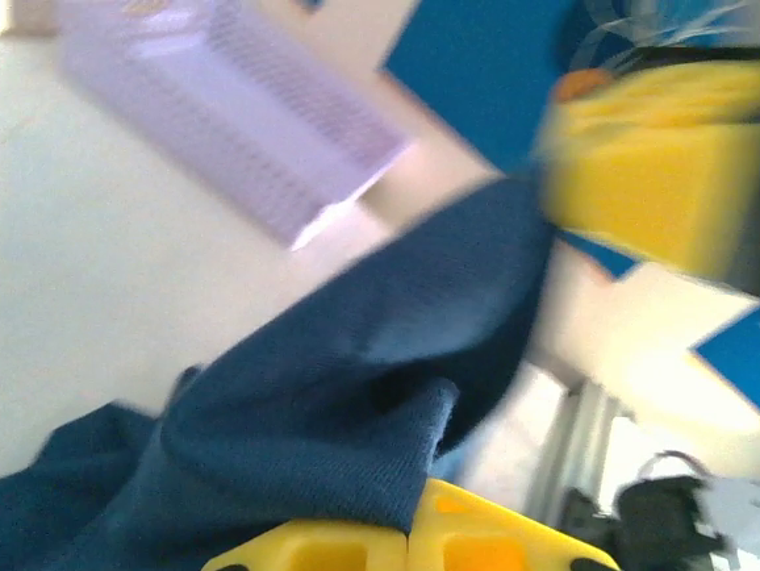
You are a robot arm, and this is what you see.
the navy cloth at (x=308, y=408) sideways distance from gripper - 1.9 cm left
forward reach from the fingertips to the navy cloth at (x=308, y=408) - 0.9 cm
